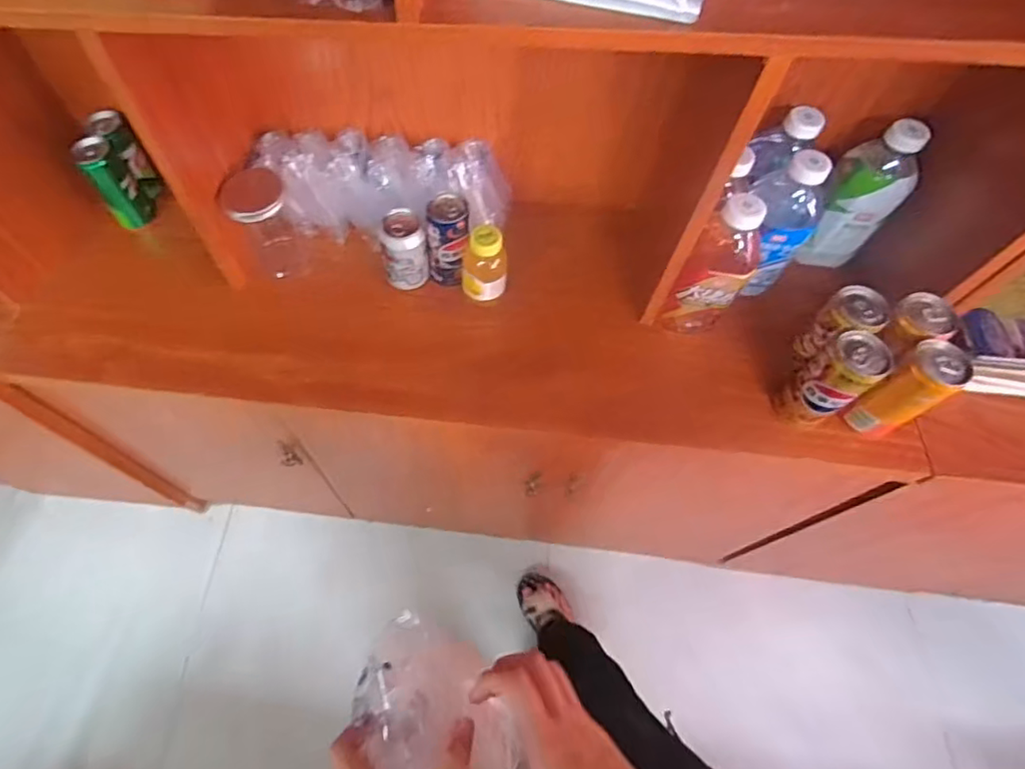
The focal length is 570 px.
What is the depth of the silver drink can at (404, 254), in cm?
78.5
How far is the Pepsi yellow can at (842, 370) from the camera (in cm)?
64.0
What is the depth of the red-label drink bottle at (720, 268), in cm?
67.1
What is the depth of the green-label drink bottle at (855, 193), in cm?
72.3
